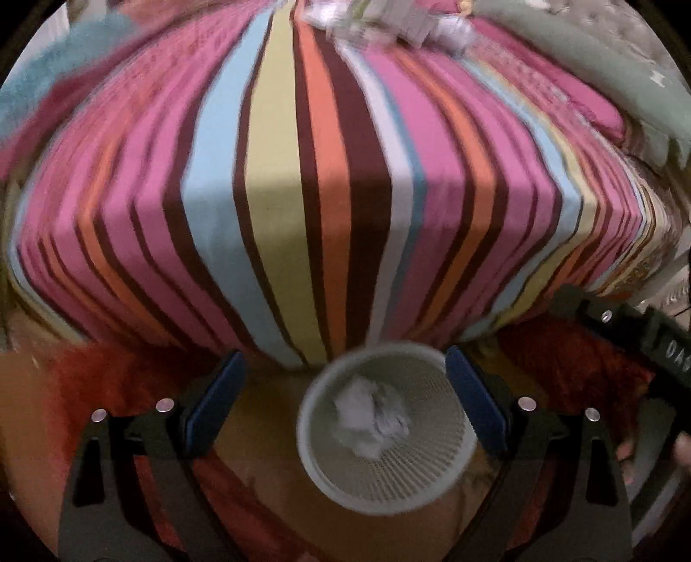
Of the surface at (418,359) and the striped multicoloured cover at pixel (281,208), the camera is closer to the striped multicoloured cover at pixel (281,208).
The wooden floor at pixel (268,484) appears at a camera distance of 422 mm.
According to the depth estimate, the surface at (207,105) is 136 mm from the camera.
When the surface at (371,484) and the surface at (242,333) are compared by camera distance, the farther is the surface at (371,484).
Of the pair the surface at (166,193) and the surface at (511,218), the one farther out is the surface at (511,218).
